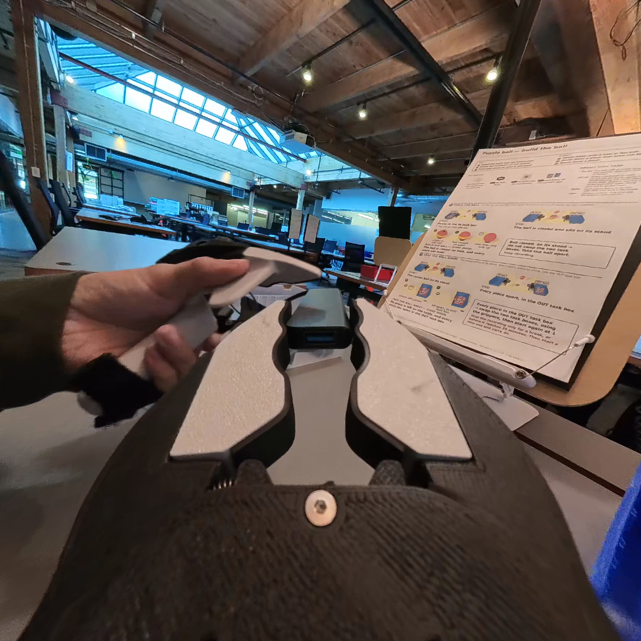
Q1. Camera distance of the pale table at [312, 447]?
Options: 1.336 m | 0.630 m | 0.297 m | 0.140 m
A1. 0.297 m

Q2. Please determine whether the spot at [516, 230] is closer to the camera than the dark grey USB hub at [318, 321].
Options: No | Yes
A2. No

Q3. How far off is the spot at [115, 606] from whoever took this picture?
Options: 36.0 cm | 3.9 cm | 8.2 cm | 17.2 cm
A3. 3.9 cm

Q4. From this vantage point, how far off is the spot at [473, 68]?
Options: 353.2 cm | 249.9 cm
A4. 353.2 cm

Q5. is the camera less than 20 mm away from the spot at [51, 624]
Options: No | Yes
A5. No

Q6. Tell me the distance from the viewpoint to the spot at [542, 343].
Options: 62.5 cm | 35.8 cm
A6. 35.8 cm

